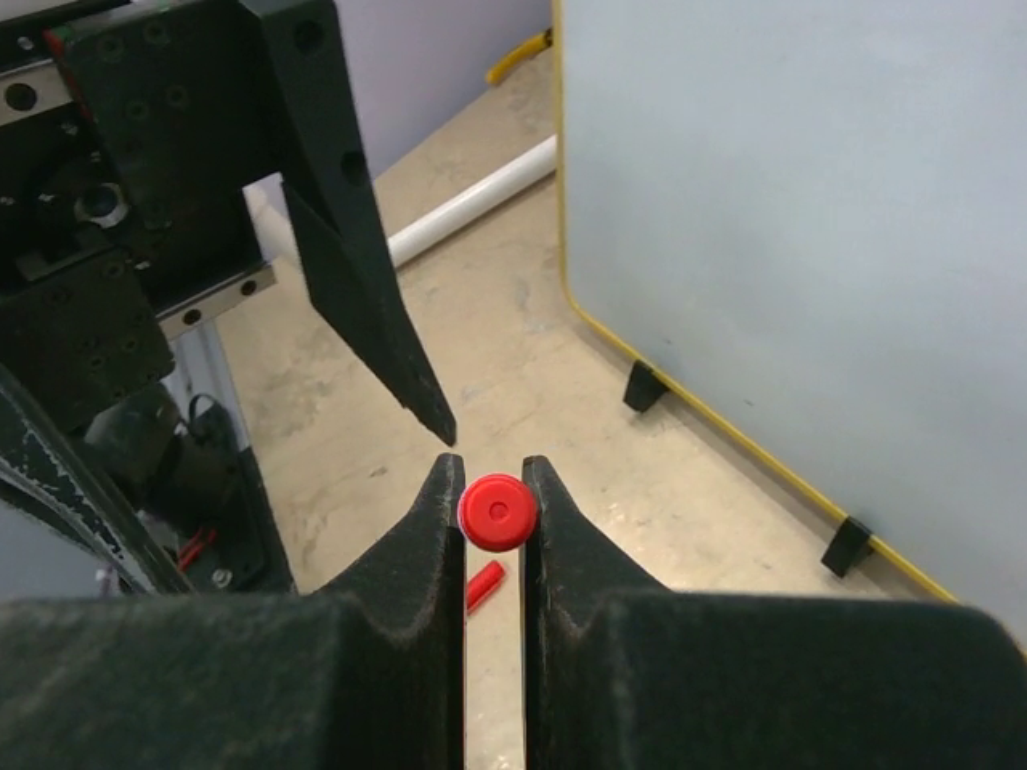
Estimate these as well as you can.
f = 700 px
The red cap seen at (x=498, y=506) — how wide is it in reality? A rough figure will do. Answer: 1 cm
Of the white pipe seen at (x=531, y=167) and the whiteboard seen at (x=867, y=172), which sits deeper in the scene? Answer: The white pipe
